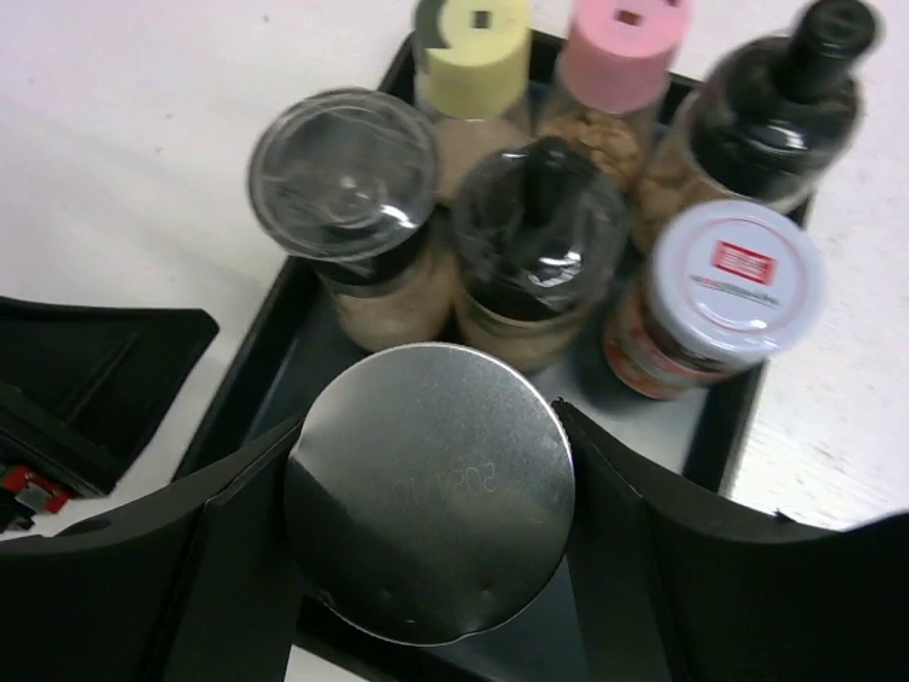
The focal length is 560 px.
how wide the white-lidded jar located at x=725, y=277 is?
That'd be about 6.0 centimetres.
How long is the white-lidded jar located at x=725, y=277 in reality?
I make the white-lidded jar located at x=725, y=277 about 9.8 centimetres.
How far do you reckon the silver-capped jar located at x=429, y=455 is from the white-lidded jar located at x=725, y=277?
Around 14.7 centimetres.
What's the camera depth reading for the black bottle?
The black bottle sits about 19.6 centimetres away.
Tell which is farther away: the silver-capped jar located at x=429, y=455 or the white-lidded jar located at x=725, y=277.
The white-lidded jar is further away.
